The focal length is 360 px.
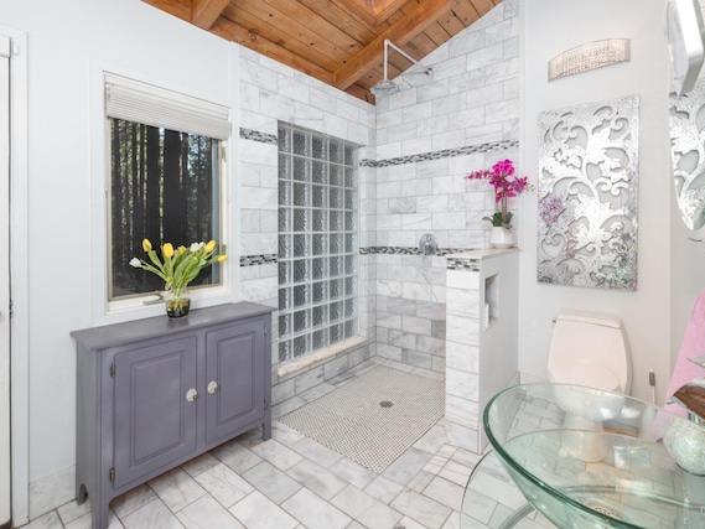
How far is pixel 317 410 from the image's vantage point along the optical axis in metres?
2.75

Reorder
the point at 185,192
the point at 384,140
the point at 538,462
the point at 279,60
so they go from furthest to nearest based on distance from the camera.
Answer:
the point at 384,140
the point at 279,60
the point at 185,192
the point at 538,462

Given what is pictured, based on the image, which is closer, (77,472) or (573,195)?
(77,472)

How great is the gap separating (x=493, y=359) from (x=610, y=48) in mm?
2299

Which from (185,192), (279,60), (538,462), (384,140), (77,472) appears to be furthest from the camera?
(384,140)

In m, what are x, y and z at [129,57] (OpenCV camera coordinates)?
(-1.26, -1.17, 1.99)

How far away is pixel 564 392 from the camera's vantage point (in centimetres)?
111

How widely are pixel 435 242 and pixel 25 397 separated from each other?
119 inches

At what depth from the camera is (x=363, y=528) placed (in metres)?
1.65

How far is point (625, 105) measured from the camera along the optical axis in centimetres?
246

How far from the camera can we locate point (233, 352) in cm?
213

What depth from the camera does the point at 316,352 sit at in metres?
3.33

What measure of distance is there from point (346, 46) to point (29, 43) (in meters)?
2.21

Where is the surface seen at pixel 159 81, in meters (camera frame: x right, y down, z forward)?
(-1.16, -1.10, 2.12)

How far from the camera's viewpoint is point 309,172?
3.21 meters

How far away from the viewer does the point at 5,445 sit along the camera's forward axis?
1621 mm

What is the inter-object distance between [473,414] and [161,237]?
2.24 m

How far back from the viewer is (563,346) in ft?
8.17

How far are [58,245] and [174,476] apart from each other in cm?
138

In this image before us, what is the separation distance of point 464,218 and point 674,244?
142 centimetres

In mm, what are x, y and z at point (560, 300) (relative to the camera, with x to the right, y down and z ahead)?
(1596, 276, 2773)

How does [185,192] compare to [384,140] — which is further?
[384,140]

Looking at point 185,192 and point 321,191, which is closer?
point 185,192
